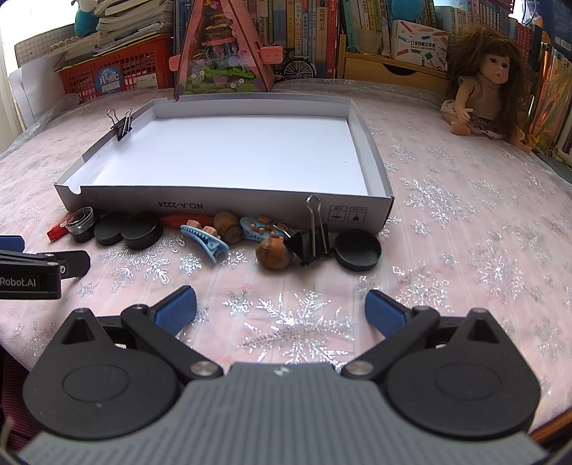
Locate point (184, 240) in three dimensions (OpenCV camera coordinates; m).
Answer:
(-0.072, 0.010, 0.188)

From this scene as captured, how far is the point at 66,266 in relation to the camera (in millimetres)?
138

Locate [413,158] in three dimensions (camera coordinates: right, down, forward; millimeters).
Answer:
(158, -83, 287)

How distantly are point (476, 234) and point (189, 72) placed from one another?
1.693 ft

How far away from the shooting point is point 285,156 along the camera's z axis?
27.2 centimetres

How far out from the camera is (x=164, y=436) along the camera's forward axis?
1.31 inches

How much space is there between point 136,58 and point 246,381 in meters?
0.690

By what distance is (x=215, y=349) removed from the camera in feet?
0.430

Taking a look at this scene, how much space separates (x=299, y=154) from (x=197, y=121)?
0.567ft

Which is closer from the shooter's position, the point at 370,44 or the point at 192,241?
the point at 192,241

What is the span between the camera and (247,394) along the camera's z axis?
0.157ft

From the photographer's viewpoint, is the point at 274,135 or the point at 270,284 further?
the point at 274,135

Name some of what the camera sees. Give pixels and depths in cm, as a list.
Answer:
- table (464, 214): 21.7 cm
- blue hair clip (203, 241): 17.4 cm
- black lid (357, 248): 17.9 cm

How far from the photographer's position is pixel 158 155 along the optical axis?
278 mm

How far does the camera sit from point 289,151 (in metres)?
0.282

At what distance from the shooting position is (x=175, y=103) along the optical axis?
0.354 meters

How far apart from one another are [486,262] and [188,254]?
237 millimetres

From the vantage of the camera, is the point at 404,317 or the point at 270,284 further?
the point at 270,284
